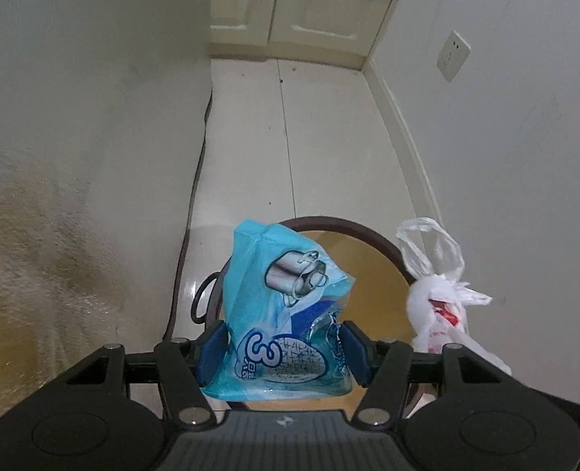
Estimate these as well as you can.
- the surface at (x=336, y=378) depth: 0.121 meters.
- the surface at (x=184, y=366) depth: 0.080 meters.
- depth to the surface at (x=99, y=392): 0.059 meters.
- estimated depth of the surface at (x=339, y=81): 0.912 meters.
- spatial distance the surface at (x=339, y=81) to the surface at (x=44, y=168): 0.967 meters.
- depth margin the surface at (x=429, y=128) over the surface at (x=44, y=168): 0.538 meters.
